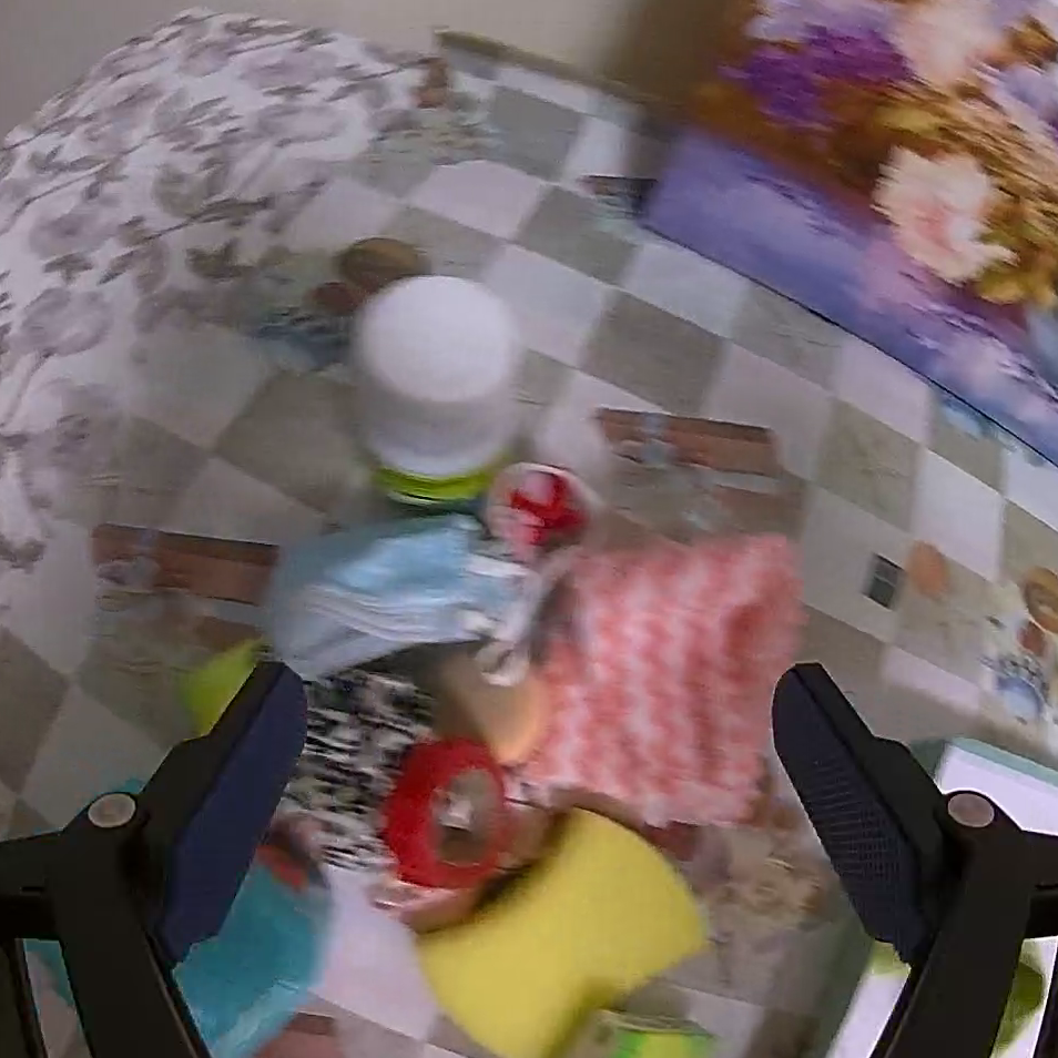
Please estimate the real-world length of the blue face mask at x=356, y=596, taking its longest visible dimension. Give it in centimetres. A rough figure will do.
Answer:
I make the blue face mask at x=356, y=596 about 9 cm.
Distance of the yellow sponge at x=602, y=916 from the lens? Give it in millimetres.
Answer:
About 201 mm from the camera.
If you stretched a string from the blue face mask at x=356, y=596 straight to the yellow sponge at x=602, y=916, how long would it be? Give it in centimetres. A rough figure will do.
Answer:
14 cm
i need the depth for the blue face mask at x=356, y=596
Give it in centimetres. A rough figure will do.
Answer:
That's 22 cm.
